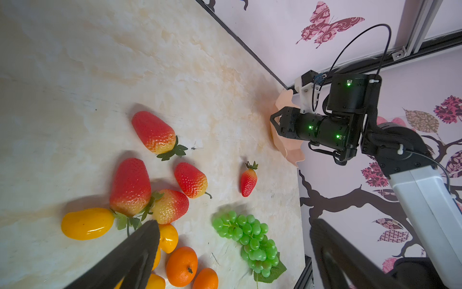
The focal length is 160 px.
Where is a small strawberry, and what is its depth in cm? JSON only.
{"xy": [191, 179], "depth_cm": 24.0}
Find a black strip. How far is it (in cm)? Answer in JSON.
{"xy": [360, 66], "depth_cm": 68.0}
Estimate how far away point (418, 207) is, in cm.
23.9
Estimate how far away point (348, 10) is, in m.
0.462
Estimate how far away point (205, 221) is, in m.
0.285
